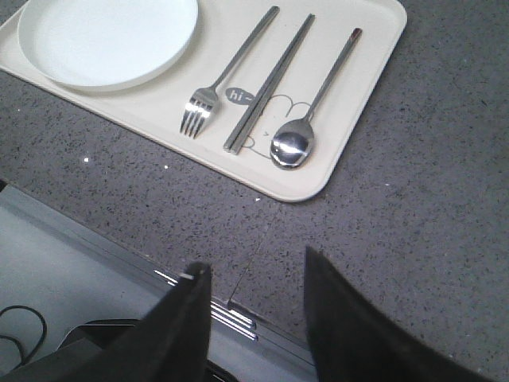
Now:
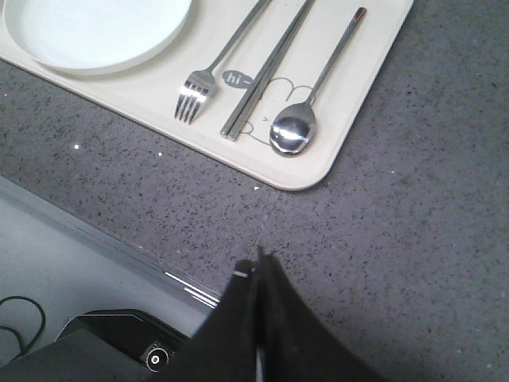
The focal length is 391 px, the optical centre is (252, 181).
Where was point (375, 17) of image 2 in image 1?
[370, 37]
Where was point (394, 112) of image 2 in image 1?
[389, 128]
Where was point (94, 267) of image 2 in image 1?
[95, 277]
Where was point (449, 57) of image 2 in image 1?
[441, 76]
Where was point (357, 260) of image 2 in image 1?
[353, 269]
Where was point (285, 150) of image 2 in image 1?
[285, 164]
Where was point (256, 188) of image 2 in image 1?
[257, 199]
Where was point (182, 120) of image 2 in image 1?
[187, 135]
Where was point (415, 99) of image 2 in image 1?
[408, 116]
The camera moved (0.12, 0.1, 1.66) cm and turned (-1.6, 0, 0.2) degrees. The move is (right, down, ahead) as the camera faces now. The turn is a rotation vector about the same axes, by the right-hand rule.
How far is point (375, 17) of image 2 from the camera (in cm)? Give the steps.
In image 1: (370, 37)
Lens distortion: small
Without the rotation = (370, 37) rotated by (1.6, 0, -0.2) degrees = (371, 24)
Disparity in y = 24 - 17 = 7 px, too small to triangulate
Depth by eye ≈ 39.1 cm
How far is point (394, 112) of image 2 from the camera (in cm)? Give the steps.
In image 1: (389, 128)
Lens distortion: small
Without the rotation = (389, 128) rotated by (1.6, 0, -0.2) degrees = (389, 116)
Disparity in x = 389 - 394 = -5 px, too small to triangulate
Depth by eye ≈ 34.8 cm
